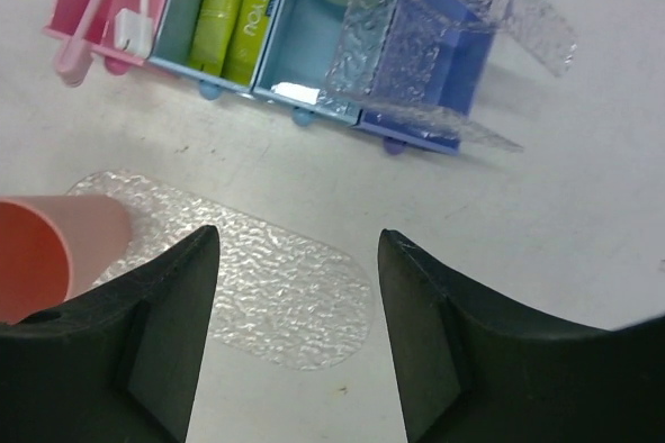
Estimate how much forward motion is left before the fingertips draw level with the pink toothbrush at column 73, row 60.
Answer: 0.161 m ahead.
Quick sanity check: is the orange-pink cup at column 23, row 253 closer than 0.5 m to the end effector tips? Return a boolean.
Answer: True
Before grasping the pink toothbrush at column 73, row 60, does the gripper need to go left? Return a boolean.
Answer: True
